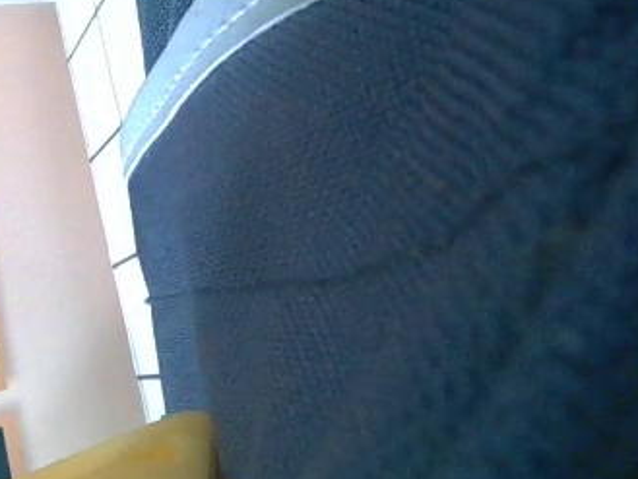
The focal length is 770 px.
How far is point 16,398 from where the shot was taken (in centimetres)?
68.7

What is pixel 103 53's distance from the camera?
23.88 inches

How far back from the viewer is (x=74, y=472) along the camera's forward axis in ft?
0.244

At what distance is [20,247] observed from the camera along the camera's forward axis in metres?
0.710

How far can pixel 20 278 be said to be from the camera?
70.5cm

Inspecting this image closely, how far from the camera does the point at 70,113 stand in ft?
2.461

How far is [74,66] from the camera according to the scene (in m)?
0.679

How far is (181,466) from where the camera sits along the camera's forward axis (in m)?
0.076

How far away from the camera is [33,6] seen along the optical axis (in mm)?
753
